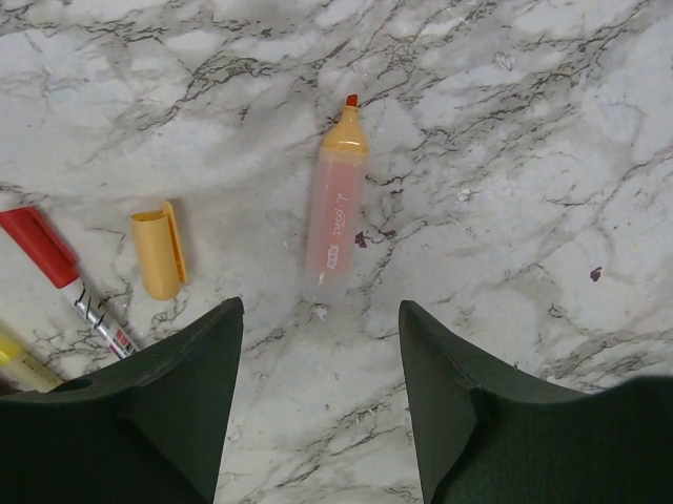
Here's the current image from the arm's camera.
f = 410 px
- If the red cap at (26,226) were pushed a little toward the left edge of the frame, would it get farther from the centre?
[A] no
[B] yes
- B
- If the red cap at (26,226) were pushed to the left in the image, would it end up nearer the photo's centre?
[A] no
[B] yes
- A
